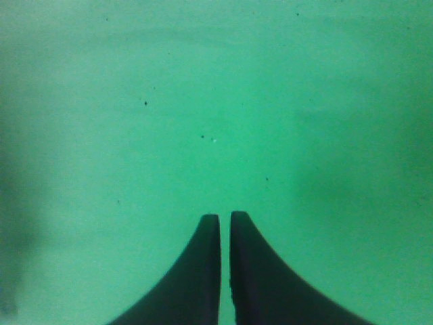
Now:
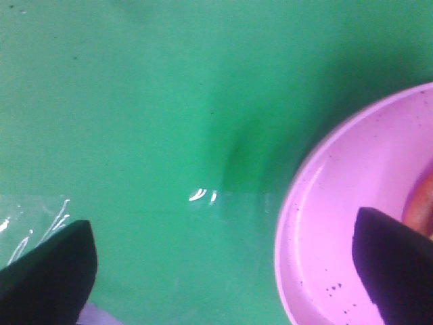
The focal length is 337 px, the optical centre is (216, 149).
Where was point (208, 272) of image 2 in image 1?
out of view
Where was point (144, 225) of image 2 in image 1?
out of view
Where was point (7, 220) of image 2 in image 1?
out of view
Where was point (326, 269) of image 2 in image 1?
out of view
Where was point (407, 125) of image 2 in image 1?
out of view
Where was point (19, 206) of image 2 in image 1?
out of view
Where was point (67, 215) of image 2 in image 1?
out of view
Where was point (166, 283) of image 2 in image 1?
out of view
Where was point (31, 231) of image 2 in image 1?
out of view
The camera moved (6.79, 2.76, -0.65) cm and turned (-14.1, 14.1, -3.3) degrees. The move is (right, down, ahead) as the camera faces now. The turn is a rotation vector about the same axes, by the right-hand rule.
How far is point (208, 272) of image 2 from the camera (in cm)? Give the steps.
In image 1: out of view, so can't triangulate
Depth by eye ~ 24.7 cm
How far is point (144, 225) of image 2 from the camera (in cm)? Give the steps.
In image 1: out of view, so can't triangulate
Depth by eye ~ 24.3 cm
